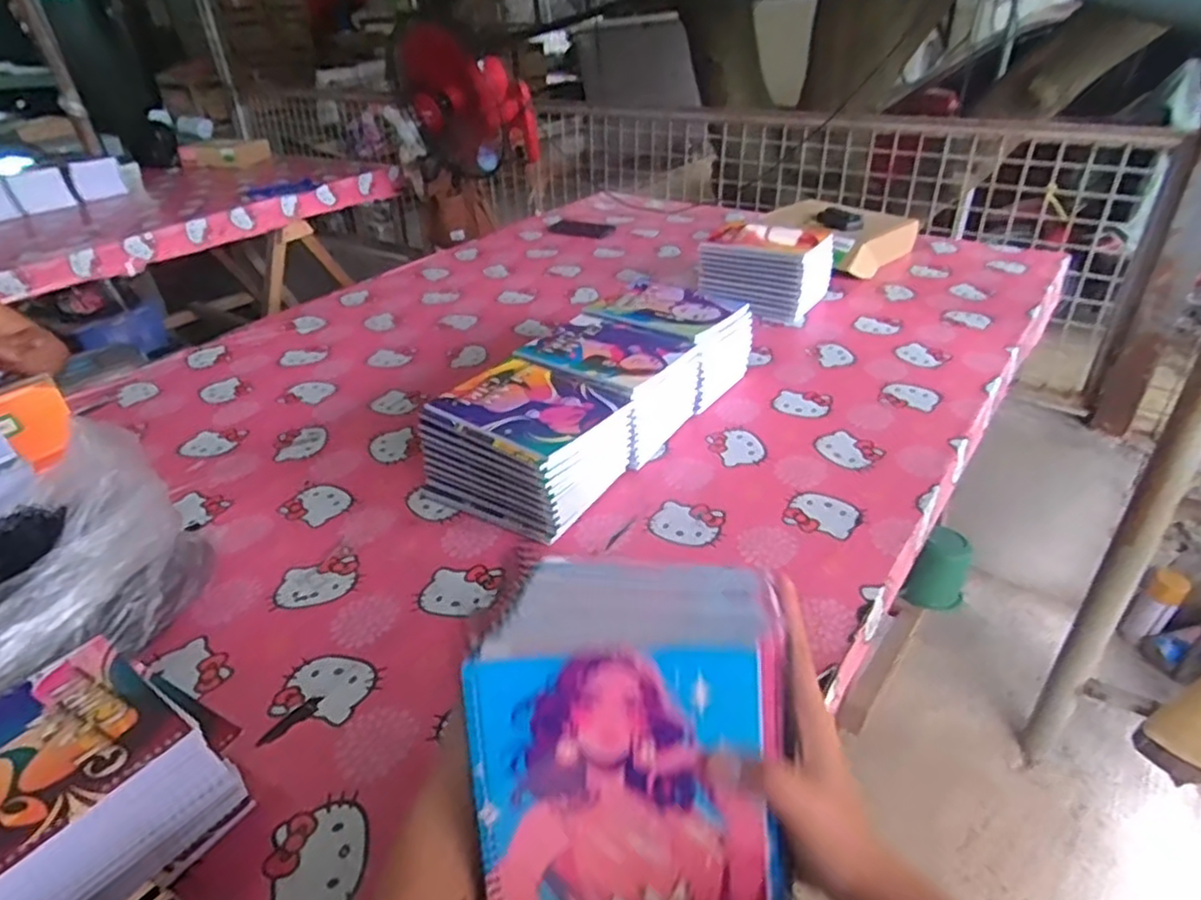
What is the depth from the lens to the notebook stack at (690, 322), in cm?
102.7
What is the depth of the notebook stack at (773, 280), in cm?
125.2
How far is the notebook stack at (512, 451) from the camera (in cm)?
81.9
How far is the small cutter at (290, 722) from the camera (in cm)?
58.3
